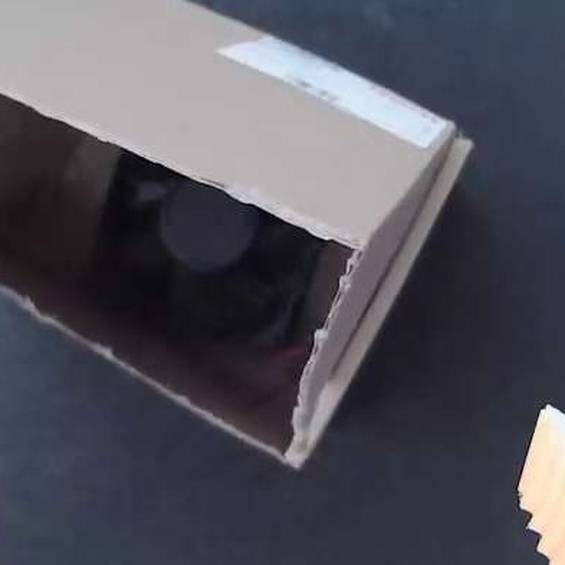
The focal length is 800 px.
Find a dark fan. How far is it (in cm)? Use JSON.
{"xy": [217, 269], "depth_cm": 33.7}
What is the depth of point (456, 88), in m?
0.337
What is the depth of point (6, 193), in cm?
33.9
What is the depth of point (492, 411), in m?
0.340
